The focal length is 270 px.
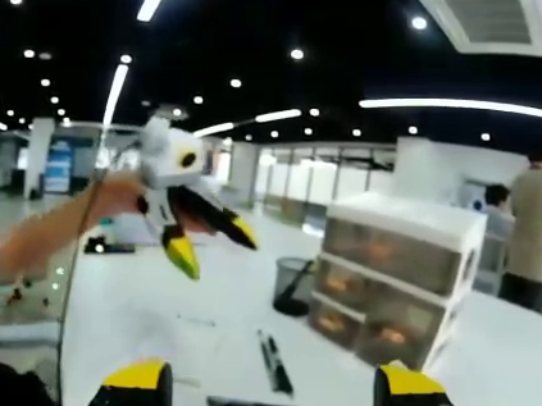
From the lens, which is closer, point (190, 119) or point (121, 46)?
point (121, 46)

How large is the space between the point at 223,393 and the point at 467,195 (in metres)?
5.14

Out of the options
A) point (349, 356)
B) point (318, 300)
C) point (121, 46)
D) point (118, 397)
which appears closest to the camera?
point (118, 397)

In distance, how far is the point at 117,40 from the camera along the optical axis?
105.88 inches

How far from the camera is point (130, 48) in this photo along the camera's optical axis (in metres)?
2.93

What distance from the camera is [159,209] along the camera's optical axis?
297 mm

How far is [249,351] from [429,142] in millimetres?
5322

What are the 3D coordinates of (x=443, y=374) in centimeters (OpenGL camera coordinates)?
(27.2, -25.7, -29.6)

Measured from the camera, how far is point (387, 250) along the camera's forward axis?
1.071 feet

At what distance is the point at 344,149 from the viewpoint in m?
5.00

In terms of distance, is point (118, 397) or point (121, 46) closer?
point (118, 397)

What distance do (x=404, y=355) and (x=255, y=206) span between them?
4.83 m

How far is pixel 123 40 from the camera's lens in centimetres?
271.1

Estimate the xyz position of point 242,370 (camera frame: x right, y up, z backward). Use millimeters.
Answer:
(-38, -212, -298)

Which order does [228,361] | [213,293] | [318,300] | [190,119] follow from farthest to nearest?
[190,119]
[213,293]
[318,300]
[228,361]

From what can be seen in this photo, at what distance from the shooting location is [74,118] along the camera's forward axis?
4482mm

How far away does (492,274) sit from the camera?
1483mm

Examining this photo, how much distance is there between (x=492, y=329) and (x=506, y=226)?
184.1 cm

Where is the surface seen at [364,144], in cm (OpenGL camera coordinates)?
(177.4, 117.2, -494.7)

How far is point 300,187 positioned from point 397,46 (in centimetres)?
316.4

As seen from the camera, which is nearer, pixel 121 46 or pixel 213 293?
pixel 213 293

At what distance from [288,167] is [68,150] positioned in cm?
461.1

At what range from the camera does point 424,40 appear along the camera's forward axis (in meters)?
2.09
